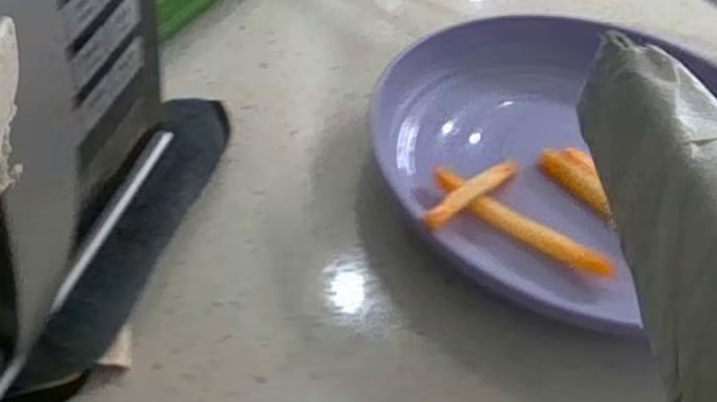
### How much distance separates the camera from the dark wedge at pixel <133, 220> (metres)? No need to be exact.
~0.33 m

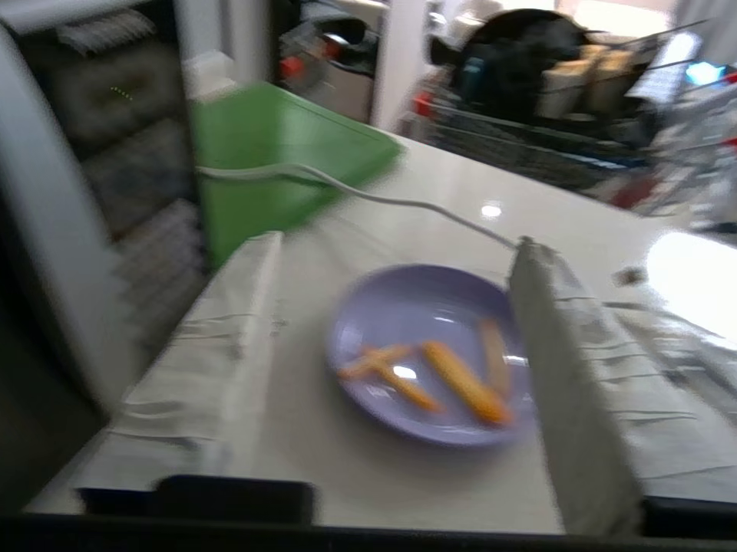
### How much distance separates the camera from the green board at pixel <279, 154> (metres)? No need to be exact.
~0.60 m

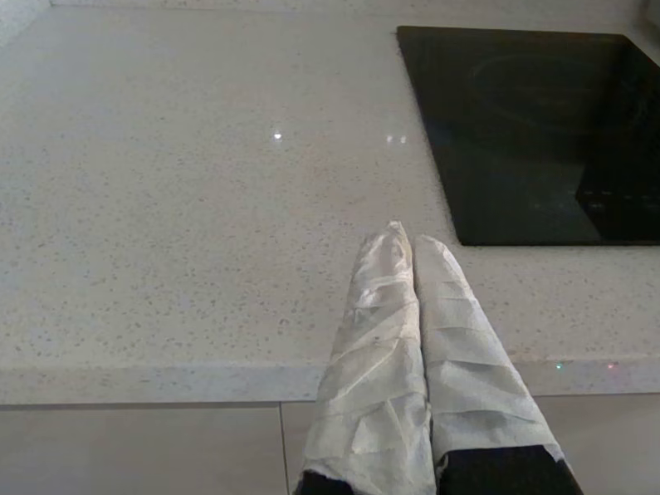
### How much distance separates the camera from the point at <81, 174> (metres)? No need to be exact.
~0.44 m

